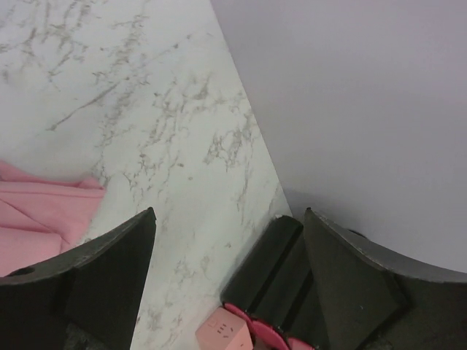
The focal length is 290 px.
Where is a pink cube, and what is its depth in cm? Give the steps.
Position in the image: (224, 331)
Opposite edges: (198, 328), (247, 328)
Size in the image = 247 - 198 = 49 px
Actual size ≈ 7.5 cm
Depth = focal length · actual size / size in the image = 290 · 7.5 / 49 = 44.4 cm
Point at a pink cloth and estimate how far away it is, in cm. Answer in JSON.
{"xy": [46, 215], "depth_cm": 25.1}
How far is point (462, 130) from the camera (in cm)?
31.1
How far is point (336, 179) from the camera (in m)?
0.48
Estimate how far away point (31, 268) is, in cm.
7.6
